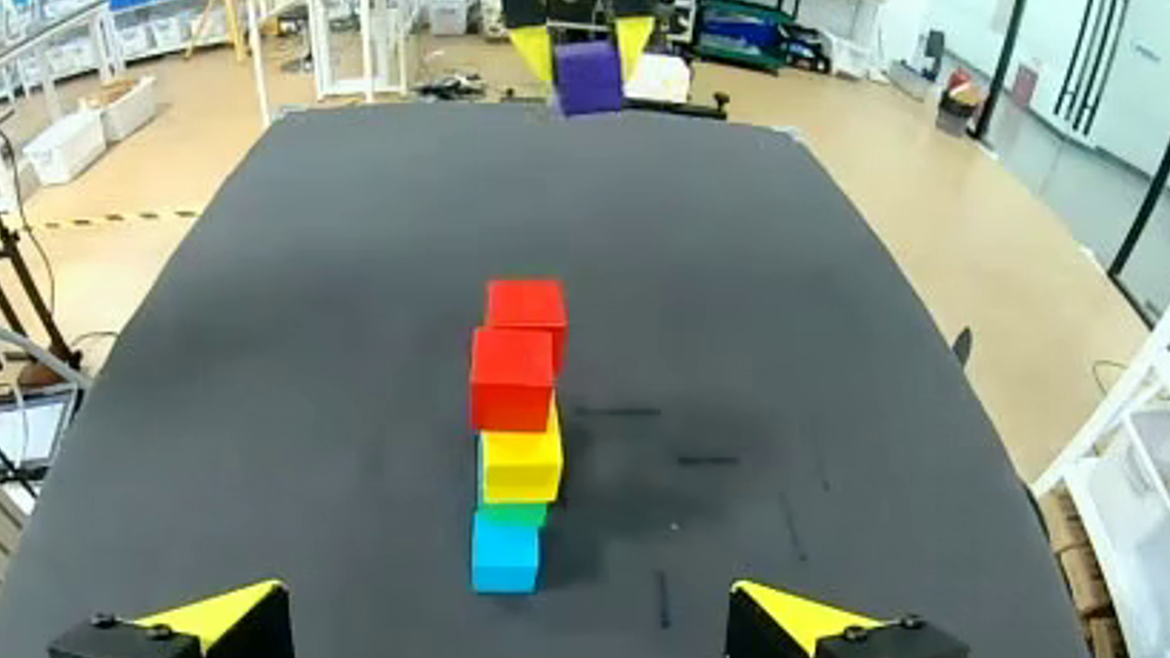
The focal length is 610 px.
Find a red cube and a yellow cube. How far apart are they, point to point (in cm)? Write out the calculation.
Red cube: pixel (507, 373), depth ≈ 22.6 cm
Yellow cube: pixel (522, 464), depth ≈ 23.5 cm
Difference across the image ≈ 3.6 cm
Depth difference = 23.5 - 22.6 = 0.9 cm
Total distance = sqrt(difference across the image^2 + depth difference^2) = sqrt(3.6^2 + 0.9^2) = 3.7 cm
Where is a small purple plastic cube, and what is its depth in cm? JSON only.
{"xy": [590, 87], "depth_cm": 26.0}
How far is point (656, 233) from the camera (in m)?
0.51
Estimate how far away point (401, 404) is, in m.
0.36
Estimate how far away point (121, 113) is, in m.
2.37
